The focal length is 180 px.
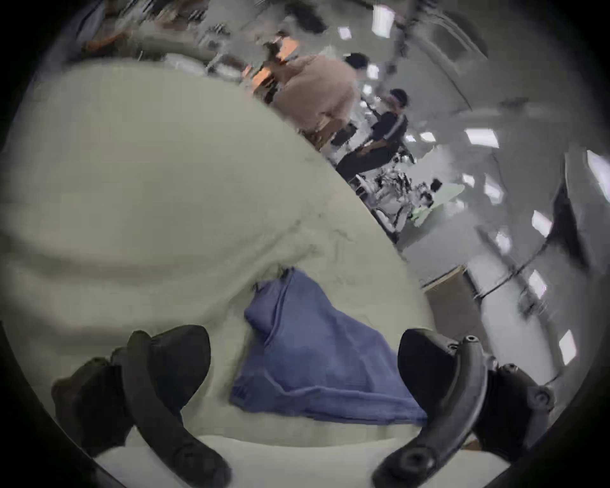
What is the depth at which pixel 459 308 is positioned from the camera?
870 mm

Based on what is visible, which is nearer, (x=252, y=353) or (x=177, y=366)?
(x=177, y=366)

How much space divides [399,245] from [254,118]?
11.546 feet

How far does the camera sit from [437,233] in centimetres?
272.8

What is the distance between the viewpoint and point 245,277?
170 millimetres

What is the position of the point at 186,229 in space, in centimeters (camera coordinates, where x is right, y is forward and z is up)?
(-11.1, 14.5, 1.4)

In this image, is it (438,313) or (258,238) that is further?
(438,313)

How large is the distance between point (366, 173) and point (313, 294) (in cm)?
392.7

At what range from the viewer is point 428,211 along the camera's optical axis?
3231mm

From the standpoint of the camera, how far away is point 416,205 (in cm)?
259.6

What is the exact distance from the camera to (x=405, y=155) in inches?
123.47

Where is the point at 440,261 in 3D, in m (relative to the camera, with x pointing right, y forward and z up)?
(2.622, 2.881, -0.325)

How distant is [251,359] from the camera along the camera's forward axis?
128 millimetres

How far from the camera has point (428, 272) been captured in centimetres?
305.5

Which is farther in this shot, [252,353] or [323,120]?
[323,120]

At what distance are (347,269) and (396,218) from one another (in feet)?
10.528

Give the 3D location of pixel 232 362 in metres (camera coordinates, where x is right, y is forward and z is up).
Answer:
(-0.058, 0.117, -0.095)

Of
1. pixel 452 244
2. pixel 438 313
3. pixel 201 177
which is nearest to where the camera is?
pixel 201 177

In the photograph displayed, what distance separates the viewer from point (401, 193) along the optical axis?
2.964 metres

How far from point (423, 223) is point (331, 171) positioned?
3311mm

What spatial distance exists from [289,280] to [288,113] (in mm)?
1383

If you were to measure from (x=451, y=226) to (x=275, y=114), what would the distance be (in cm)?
333.9

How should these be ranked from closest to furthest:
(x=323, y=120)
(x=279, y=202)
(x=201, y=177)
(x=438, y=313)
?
(x=201, y=177), (x=279, y=202), (x=438, y=313), (x=323, y=120)
